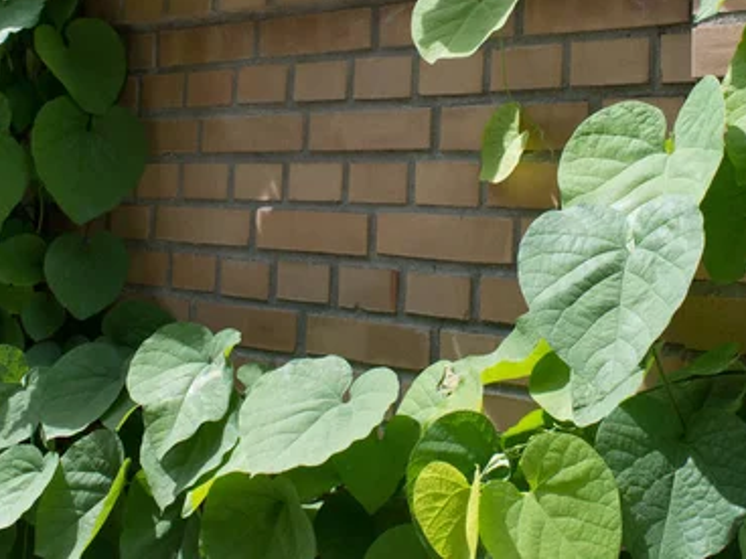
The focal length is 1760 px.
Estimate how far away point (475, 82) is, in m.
2.341
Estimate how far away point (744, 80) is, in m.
1.922
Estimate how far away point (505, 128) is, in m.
2.223
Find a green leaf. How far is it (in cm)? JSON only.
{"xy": [609, 288], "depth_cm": 183.2}
